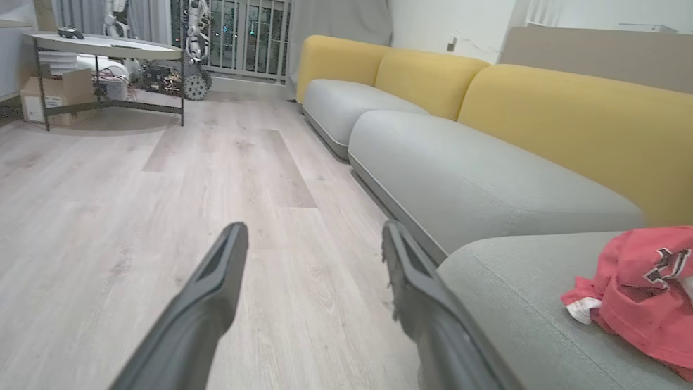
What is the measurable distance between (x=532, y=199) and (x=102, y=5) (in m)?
3.454

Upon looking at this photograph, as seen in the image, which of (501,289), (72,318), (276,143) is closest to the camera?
(501,289)

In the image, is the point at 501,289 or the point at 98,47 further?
the point at 98,47

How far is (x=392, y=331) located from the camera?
872 mm

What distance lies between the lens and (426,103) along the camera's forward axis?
2200mm

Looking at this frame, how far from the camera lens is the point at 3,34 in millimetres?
1434

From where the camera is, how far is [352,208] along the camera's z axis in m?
1.482

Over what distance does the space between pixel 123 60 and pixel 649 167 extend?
337.7cm

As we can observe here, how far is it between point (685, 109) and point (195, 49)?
3072 millimetres

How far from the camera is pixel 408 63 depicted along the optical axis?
245.9cm

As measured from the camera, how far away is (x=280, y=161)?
185.7 centimetres

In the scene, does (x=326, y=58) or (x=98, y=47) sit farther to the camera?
(x=326, y=58)

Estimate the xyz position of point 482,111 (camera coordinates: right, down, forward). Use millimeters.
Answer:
(691, -427, 1792)

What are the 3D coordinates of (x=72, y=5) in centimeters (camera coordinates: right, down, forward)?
(-222.8, -154.1, 256.5)

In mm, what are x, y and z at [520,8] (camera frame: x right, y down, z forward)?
(1020, -1097, 2045)

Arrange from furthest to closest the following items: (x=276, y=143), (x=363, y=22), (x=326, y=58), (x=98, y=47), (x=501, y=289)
(x=363, y=22) → (x=326, y=58) → (x=276, y=143) → (x=98, y=47) → (x=501, y=289)

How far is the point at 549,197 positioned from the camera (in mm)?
938

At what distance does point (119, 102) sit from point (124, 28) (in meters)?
1.103

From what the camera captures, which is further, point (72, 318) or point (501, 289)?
point (72, 318)

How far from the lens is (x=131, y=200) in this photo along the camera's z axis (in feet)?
3.948

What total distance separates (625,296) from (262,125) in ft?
7.619

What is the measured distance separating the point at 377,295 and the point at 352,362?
0.835ft

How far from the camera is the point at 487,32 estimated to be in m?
2.217
